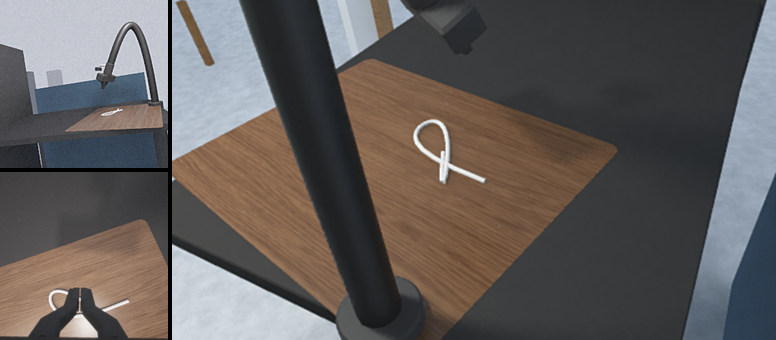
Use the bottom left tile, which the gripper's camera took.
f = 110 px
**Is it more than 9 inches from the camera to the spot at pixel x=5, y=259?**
yes

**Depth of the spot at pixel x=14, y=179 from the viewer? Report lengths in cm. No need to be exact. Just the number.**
33

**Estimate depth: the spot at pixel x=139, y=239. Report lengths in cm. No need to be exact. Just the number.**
27

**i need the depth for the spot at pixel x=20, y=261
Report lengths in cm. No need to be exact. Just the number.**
28

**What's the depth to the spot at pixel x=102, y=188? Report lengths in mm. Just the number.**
297

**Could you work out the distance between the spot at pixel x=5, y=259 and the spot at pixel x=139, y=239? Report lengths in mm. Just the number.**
347

